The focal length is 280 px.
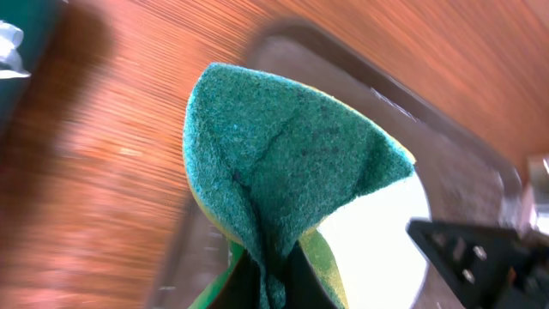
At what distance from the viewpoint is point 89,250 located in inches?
6.74

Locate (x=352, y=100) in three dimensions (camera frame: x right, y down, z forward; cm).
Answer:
(7.1, -5.0, 25.3)

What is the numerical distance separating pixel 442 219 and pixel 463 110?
0.131m

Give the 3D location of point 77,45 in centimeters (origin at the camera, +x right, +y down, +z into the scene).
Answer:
(-12.0, -6.7, 16.7)

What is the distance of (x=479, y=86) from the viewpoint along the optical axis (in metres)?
0.339

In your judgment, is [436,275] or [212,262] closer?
[212,262]

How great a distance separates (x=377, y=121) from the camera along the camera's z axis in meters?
0.266

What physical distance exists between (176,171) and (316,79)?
13.6 cm

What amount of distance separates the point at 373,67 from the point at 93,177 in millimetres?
239

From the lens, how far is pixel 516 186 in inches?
14.11

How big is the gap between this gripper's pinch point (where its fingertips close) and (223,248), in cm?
12.3

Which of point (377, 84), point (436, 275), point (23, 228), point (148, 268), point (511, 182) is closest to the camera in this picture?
point (23, 228)

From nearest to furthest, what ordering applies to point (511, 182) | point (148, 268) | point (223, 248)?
point (148, 268)
point (223, 248)
point (511, 182)

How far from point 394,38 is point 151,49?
8.94 inches

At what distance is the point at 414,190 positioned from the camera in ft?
0.949

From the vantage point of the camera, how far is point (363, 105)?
0.847 feet

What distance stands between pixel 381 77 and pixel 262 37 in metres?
0.119

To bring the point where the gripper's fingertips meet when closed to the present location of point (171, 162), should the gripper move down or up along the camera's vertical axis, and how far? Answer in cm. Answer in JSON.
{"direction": "up", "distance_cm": 2.9}

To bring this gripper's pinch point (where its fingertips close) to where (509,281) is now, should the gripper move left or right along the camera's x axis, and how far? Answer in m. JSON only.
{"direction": "right", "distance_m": 0.165}

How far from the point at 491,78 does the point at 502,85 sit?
0.082 feet

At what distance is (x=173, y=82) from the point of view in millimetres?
191

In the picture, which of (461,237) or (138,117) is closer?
(138,117)

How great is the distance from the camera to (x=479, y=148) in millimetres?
329

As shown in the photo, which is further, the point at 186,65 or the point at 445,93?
the point at 445,93

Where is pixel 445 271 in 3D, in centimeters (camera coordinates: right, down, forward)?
(14.1, 9.6, 22.8)

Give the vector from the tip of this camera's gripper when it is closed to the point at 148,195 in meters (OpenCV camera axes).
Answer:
(-0.083, -0.007, 0.090)

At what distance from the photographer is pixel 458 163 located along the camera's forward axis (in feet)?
1.054
